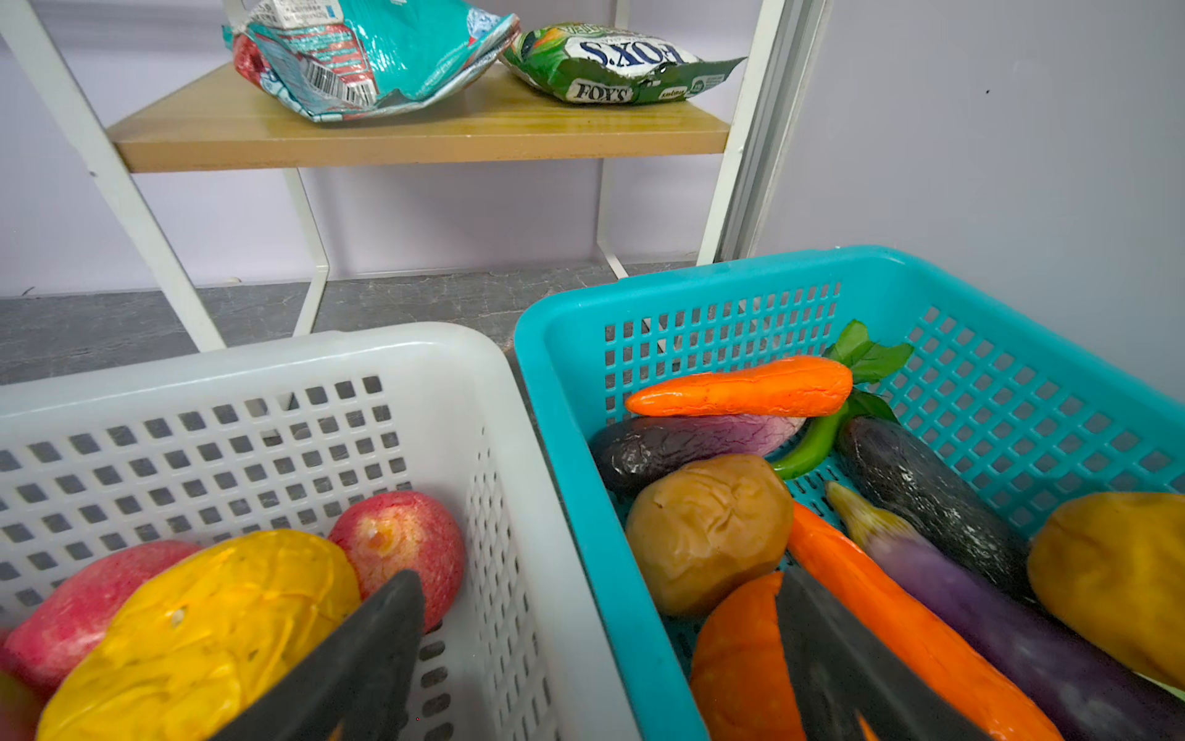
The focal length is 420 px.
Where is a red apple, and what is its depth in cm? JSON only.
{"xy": [397, 531], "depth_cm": 16.5}
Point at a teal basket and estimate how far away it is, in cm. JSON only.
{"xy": [1043, 425], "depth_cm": 21.3}
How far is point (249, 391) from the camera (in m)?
0.16
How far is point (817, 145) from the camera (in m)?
0.39
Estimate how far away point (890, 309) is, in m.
0.27
